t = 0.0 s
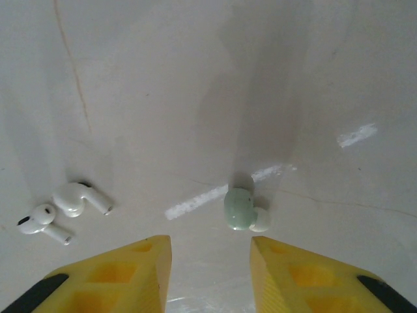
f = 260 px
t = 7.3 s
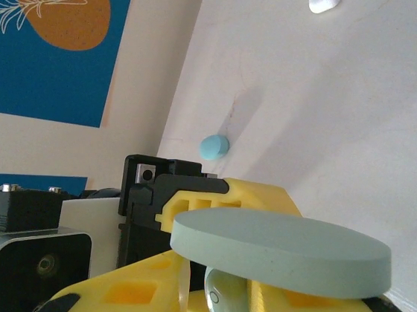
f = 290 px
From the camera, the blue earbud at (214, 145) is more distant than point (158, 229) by 39.4 centimeters.
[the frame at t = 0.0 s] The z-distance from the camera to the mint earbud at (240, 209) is 12.4 centimeters.
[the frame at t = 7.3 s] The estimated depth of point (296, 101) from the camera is 43.6 centimeters.
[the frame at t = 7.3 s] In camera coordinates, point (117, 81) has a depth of 65.0 centimeters.
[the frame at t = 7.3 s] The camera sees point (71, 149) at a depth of 64.7 centimeters.
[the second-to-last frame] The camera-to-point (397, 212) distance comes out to 11.9 centimeters.
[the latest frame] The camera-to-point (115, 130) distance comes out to 69.1 centimeters.
